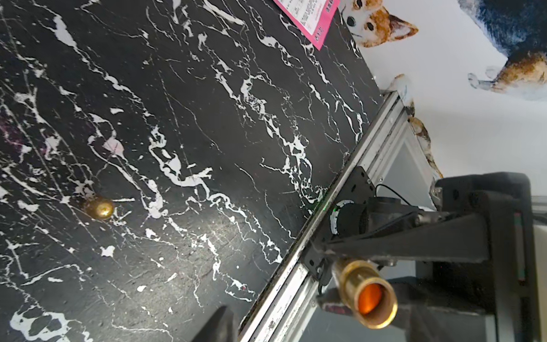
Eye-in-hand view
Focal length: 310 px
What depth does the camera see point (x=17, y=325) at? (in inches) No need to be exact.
12 in
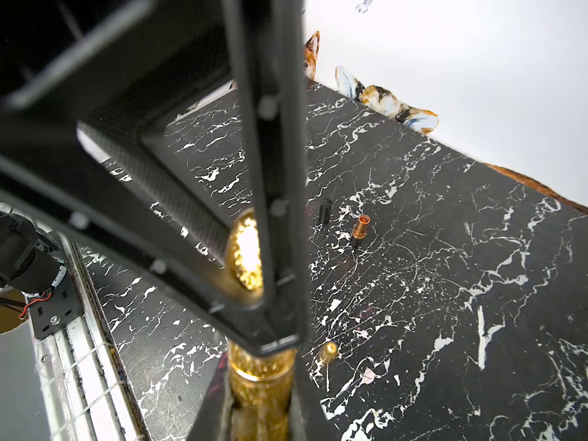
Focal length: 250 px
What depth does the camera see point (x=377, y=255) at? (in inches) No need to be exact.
17 in
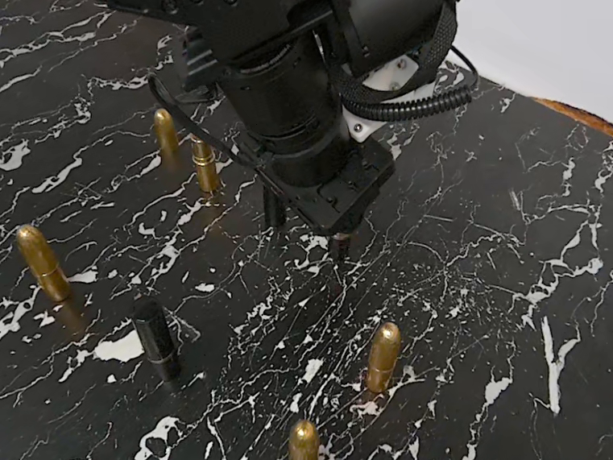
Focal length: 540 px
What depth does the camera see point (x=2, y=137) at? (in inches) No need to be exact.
22 in
